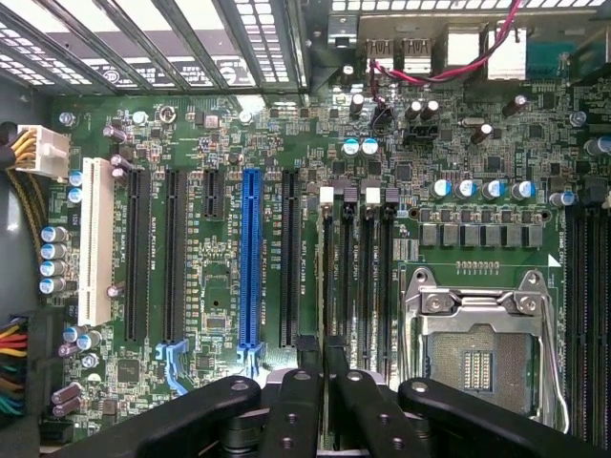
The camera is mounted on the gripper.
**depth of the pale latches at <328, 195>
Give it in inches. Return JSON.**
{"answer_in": 7.1}

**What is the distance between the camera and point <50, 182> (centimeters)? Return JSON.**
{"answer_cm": 20.5}

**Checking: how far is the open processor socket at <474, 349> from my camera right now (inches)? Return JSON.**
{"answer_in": 7.4}

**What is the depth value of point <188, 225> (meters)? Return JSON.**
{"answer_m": 0.202}

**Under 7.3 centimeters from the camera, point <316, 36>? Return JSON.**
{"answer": false}

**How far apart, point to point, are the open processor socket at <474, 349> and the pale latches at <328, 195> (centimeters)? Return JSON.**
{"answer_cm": 10.7}

